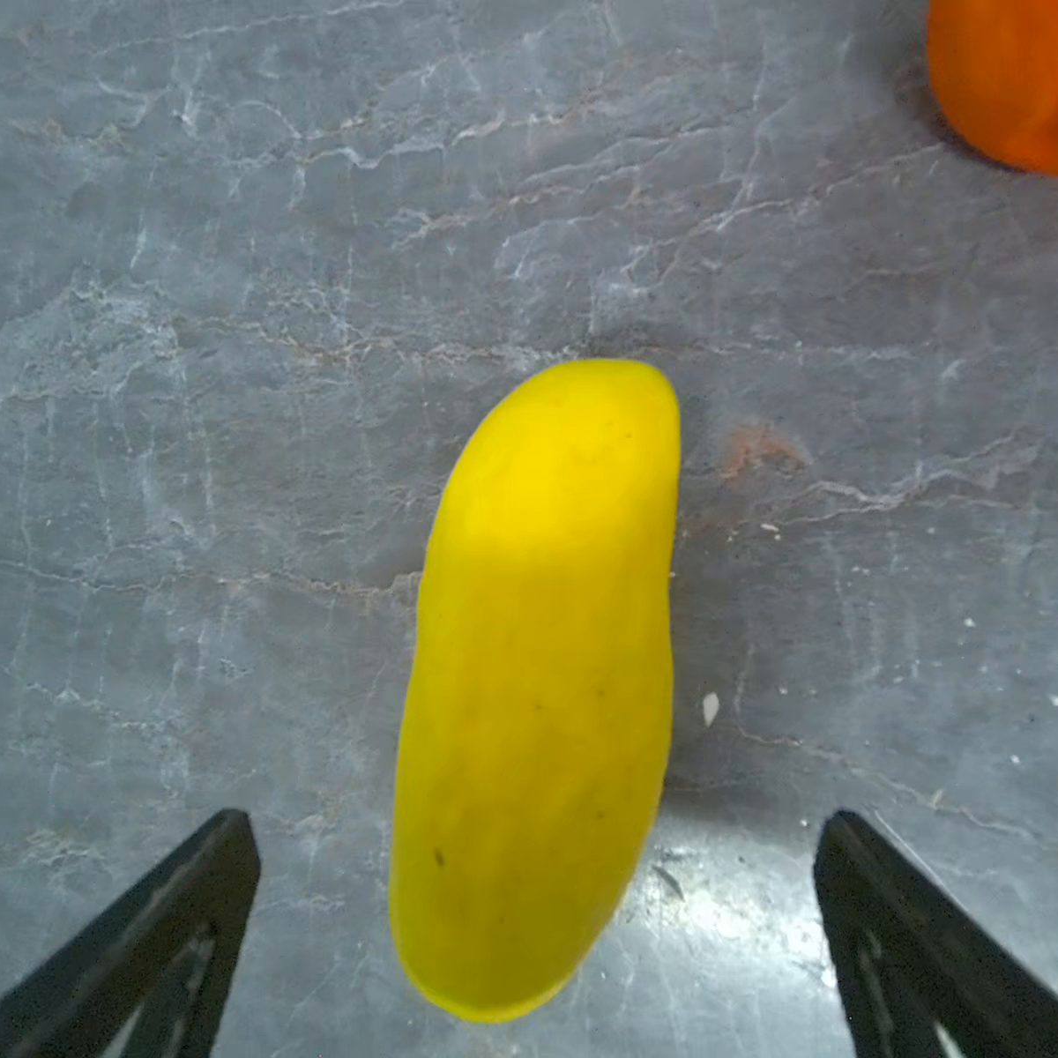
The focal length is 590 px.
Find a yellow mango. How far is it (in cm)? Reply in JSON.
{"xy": [540, 681], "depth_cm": 10.6}
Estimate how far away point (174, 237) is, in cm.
18.0
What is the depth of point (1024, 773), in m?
0.129
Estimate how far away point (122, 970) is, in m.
0.072
